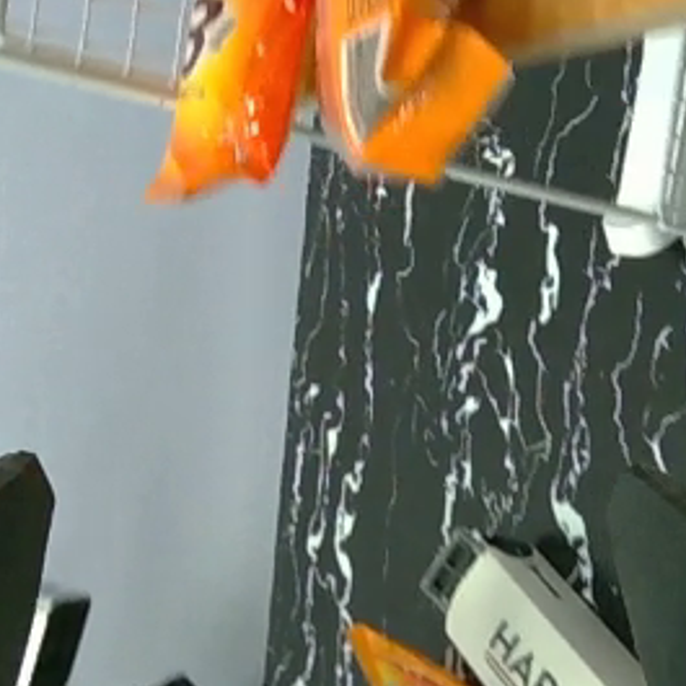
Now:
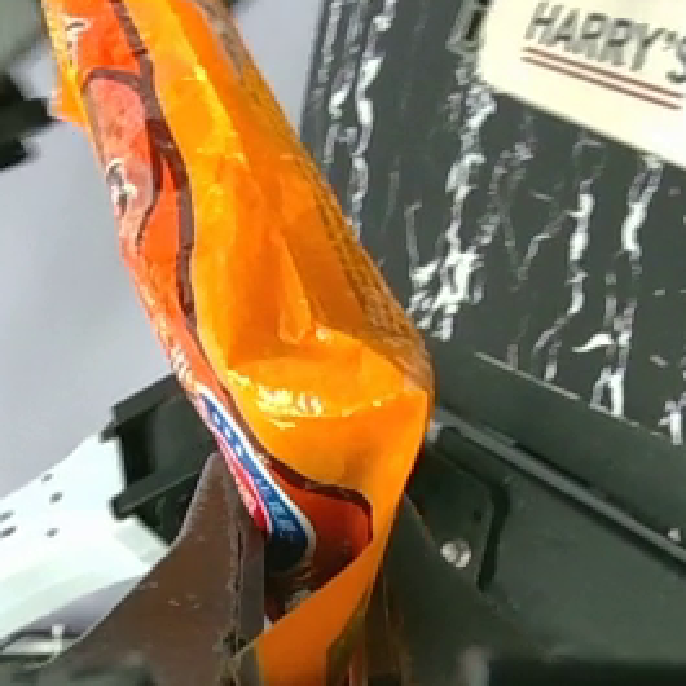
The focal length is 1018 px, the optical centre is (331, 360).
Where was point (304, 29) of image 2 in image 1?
[268, 462]
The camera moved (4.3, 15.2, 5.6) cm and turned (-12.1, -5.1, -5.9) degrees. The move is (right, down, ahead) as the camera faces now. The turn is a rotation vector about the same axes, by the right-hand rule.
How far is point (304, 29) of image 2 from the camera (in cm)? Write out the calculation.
Same point in image 1: (268, 462)
Lens distortion: small
Without the rotation = (268, 462) rotated by (12.1, 5.1, 5.9) degrees = (360, 244)
Shift in y = 244 − 29 = 215 px
Pixels from centre = 244 − 360 = -116 px
Depth = (focal length × move down − pixels from centre × move ahead) / shift = (1018 × 15.2 − (-116) × 5.6) / 215 = (15473.6 − (-649.6)) / 215 = 16123.2 / 215 = 75.0 cm
